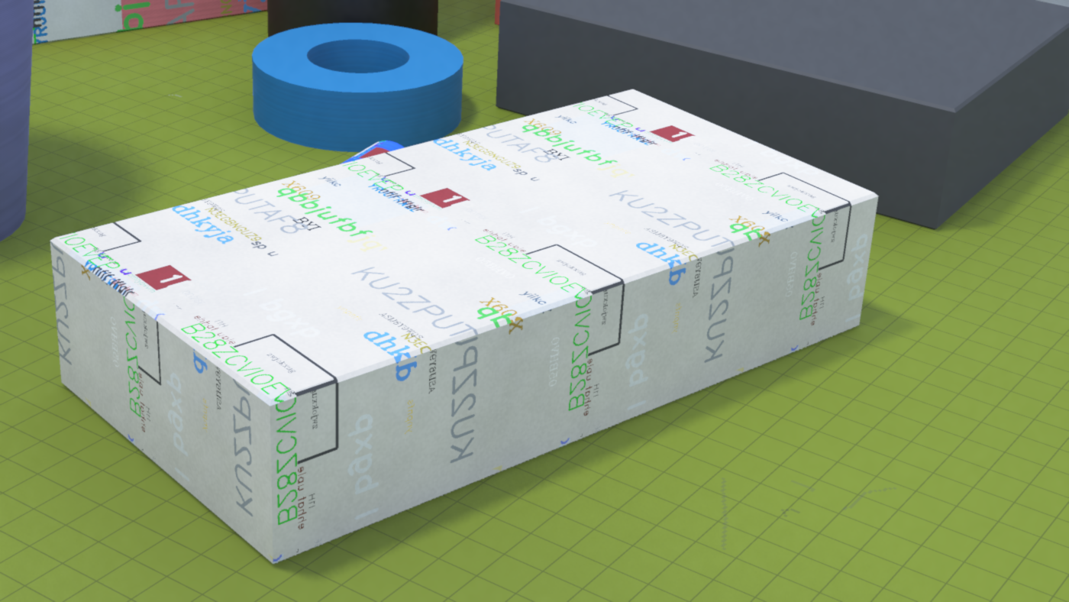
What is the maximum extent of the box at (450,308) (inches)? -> About 7.4 in
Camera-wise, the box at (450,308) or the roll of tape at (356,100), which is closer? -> The box
